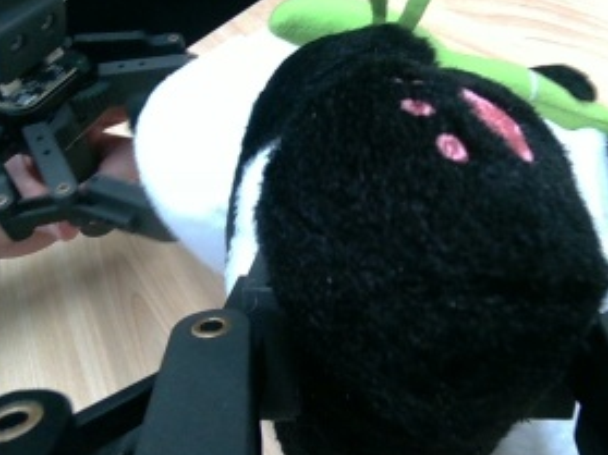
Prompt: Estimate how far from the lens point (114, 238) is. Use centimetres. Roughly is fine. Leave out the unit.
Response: 37

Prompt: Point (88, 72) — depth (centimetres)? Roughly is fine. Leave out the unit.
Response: 25

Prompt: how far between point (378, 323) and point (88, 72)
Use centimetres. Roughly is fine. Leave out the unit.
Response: 23

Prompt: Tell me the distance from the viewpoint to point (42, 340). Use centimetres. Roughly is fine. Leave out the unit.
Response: 34

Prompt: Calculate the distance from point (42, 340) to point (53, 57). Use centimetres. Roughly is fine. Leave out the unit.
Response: 19

